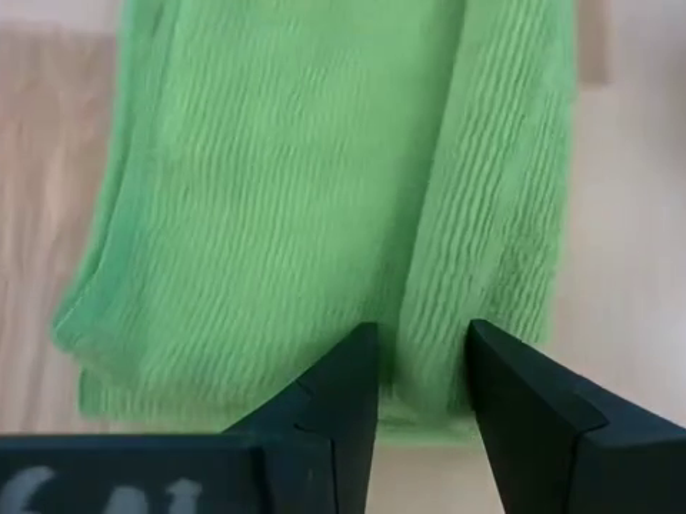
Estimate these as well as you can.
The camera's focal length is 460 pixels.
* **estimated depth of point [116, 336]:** 111 mm.
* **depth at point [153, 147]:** 116 mm.
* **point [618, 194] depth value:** 131 mm.
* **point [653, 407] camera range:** 124 mm.
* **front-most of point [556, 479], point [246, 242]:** Point [556, 479].
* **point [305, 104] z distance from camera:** 120 mm.
